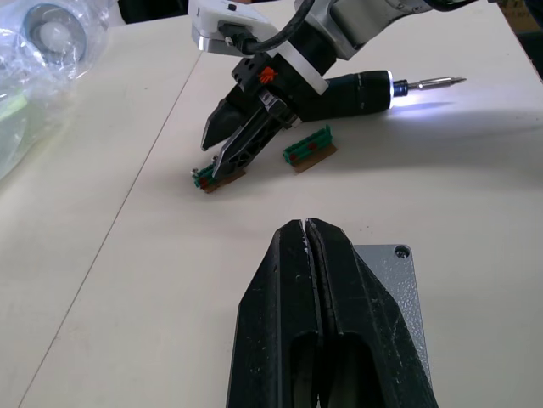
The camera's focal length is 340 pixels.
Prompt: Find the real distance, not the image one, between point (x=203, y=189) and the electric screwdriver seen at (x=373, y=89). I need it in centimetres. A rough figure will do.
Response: 18 centimetres

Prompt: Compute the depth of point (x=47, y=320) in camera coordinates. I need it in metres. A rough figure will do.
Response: 0.24 metres

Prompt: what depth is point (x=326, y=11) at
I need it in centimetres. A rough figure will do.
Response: 24 centimetres

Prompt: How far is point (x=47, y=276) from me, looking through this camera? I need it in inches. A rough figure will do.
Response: 10 inches

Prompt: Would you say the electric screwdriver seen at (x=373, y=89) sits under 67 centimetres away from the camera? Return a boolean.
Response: true

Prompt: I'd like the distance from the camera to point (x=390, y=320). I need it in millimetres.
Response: 61 millimetres

